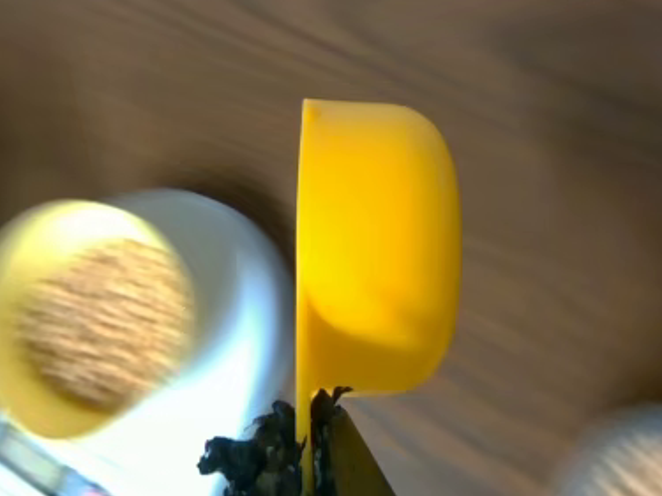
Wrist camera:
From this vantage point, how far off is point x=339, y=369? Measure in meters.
About 0.101 m.
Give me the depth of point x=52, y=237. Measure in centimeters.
About 29.9 cm.
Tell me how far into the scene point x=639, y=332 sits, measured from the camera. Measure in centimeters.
About 30.4 cm.
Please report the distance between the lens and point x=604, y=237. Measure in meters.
About 0.317 m.
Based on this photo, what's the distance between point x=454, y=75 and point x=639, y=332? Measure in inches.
About 6.9 in.
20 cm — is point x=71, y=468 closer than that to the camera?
No.
